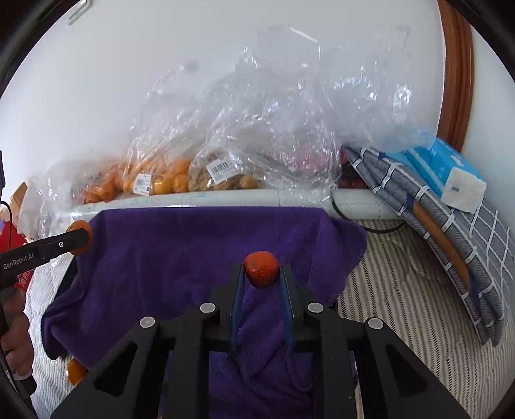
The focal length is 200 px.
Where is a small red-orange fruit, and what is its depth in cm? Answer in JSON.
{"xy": [261, 269], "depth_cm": 11.3}
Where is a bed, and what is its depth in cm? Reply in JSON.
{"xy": [402, 306], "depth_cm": 14.4}
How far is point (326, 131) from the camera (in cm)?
18.3
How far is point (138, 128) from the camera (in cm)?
29.7
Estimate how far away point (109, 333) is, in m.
0.143
